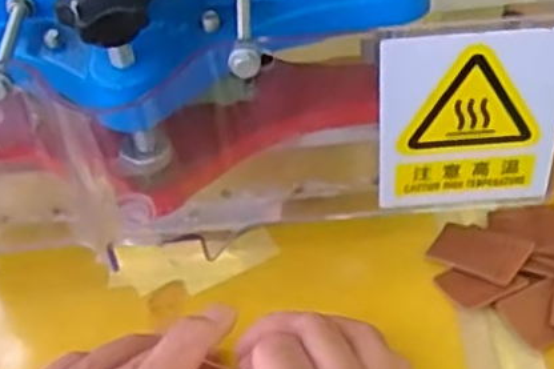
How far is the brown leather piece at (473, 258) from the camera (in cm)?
43.9
